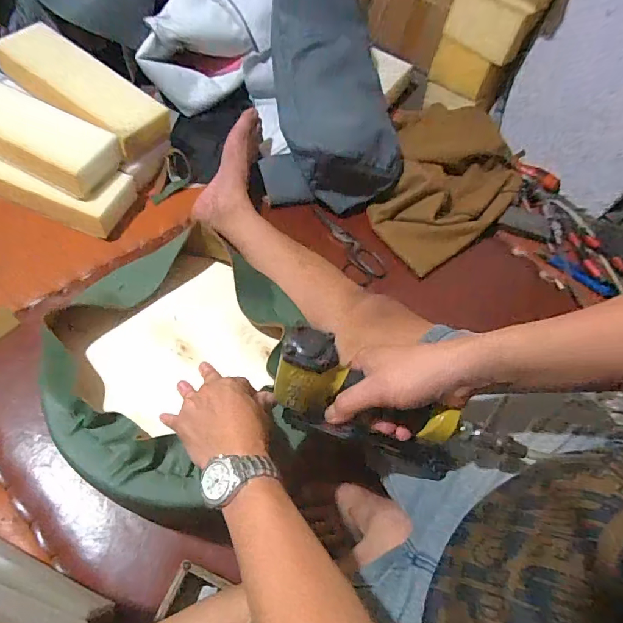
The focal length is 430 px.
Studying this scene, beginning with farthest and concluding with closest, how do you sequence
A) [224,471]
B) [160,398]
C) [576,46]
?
[576,46], [160,398], [224,471]

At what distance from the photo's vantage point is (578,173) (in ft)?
3.384

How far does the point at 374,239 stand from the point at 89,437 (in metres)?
0.659

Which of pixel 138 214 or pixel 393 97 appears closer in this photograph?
pixel 138 214

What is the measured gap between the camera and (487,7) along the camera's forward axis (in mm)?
939

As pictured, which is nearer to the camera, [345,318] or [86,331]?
[86,331]

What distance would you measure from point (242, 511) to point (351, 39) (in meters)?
0.970

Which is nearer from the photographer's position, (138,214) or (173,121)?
(138,214)

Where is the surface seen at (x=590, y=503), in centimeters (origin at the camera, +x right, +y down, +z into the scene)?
(17.9, 13.0, 30.3)

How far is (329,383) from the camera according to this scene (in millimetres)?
402

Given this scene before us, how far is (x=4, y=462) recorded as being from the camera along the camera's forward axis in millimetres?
554

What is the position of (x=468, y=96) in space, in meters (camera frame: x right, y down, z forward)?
(0.310, -0.435, 1.060)

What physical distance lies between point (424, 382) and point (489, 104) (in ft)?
2.883

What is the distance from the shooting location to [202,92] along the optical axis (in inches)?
39.91

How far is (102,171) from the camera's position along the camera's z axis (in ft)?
2.488

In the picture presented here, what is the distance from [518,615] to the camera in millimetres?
283

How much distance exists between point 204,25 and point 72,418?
852mm

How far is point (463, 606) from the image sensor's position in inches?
12.58

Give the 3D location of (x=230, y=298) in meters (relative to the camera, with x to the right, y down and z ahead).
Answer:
(-0.114, -0.014, 0.584)

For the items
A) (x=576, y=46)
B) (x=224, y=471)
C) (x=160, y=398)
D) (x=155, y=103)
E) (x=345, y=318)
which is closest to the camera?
(x=224, y=471)

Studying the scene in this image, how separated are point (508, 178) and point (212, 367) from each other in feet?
2.549

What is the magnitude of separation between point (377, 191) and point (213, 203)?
1.067 feet

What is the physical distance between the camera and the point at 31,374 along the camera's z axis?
0.641 metres
